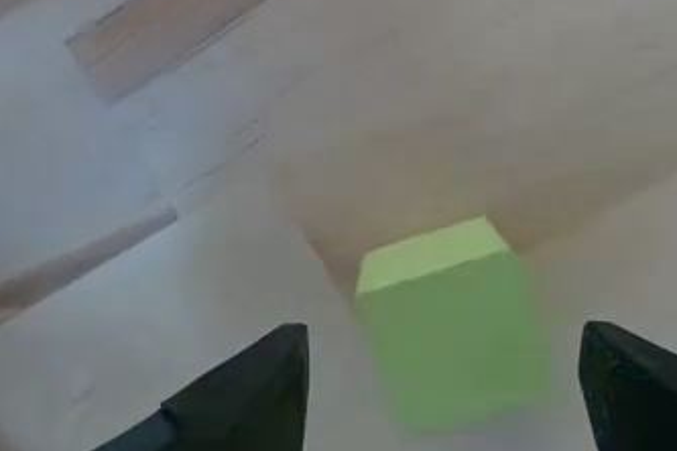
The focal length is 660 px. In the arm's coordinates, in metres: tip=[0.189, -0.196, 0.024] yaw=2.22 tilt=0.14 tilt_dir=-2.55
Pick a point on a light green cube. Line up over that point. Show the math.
Light green cube: at (448, 321)
Going straight down, the gripper lands at: (449, 337)
Offset right in the picture ≈ 0.000 m
Offset up in the picture ≈ 0.003 m
Picture right, in the arm's axes = (cos(yaw), sin(yaw)) = (cos(2.22), sin(2.22)) = (-0.605, 0.797)
Picture up, in the arm's axes = (-sin(yaw), cos(yaw)) = (-0.797, -0.605)
Move = offset right × picture right + offset up × picture up = 0.000 × (-0.605, 0.797) + 0.003 × (-0.797, -0.605) = (-0.002, -0.002) m
Target = tip + move = (0.189, -0.196) + (-0.002, -0.002) = (0.187, -0.198) m
Distance to move = √((-0.002)² + (-0.002)²) = 0.003 m
Lined up before moving (within 0.02 m)? 0.003 < 0.02, so yes
